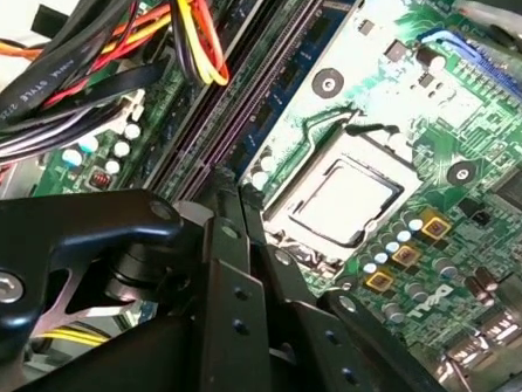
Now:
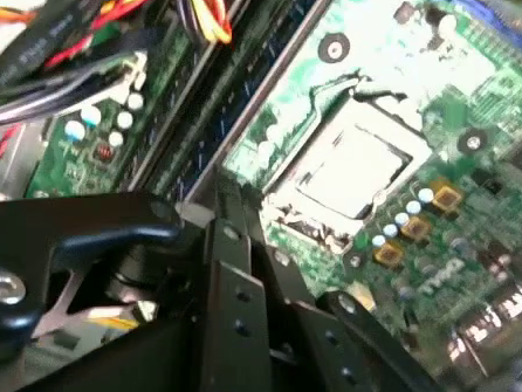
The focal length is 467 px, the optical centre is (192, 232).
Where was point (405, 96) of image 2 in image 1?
[396, 129]
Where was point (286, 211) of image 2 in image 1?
[279, 237]
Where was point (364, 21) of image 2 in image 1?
[357, 57]
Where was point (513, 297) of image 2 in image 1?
[500, 324]
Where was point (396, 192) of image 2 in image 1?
[387, 221]
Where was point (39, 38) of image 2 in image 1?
[40, 80]
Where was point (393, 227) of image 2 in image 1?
[384, 255]
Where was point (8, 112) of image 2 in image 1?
[8, 149]
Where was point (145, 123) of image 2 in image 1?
[142, 151]
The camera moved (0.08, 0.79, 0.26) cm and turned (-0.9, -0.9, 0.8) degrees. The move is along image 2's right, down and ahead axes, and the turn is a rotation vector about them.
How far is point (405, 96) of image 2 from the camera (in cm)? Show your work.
In image 1: (396, 129)
Lens distortion: small
Without the rotation = (396, 129) rotated by (0.9, 0.9, -0.8) degrees = (404, 118)
Disparity in y = 118 - 96 = 22 px
Pixels from centre = 118 - 232 = -114 px
Depth = (focal length * move down - pixels from centre * move ahead) / disparity = (467 * 0.79 - (-114) * 0.26) / 22 = (368.93 - (-29.64)) / 22 = 398.57 / 22 = 18.1 cm
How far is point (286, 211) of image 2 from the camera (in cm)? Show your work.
In image 1: (279, 237)
Lens distortion: small
Without the rotation = (279, 237) rotated by (0.9, 0.9, -0.8) degrees = (287, 228)
Disparity in y = 228 - 211 = 17 px
Pixels from centre = 228 - 232 = -4 px
Depth = (focal length * move down - pixels from centre * move ahead) / disparity = (467 * 0.79 - (-4) * 0.26) / 17 = (368.93 - (-1.04)) / 17 = 369.97 / 17 = 21.8 cm
